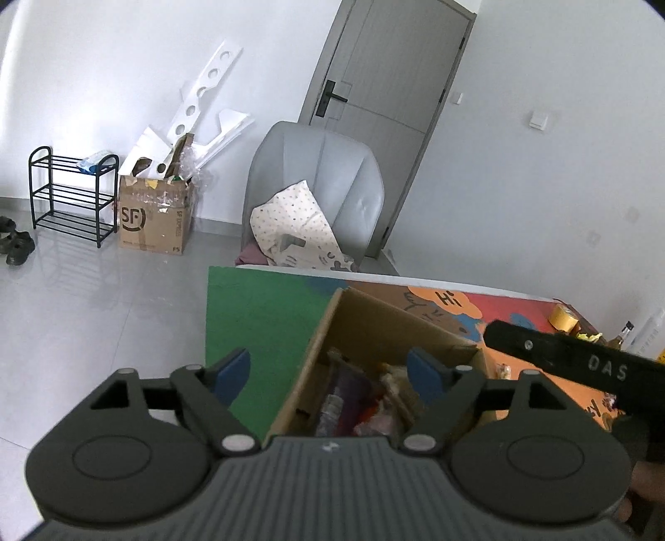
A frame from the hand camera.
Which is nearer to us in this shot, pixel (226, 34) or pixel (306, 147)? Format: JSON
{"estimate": "pixel (306, 147)"}
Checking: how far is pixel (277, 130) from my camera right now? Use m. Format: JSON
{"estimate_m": 0.92}
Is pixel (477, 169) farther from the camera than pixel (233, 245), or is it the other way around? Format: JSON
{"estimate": "pixel (233, 245)"}
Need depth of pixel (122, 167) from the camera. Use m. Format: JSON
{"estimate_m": 1.24}
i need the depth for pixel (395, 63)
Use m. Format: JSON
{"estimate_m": 1.56}
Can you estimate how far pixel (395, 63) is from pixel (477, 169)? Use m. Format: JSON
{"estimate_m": 0.84}
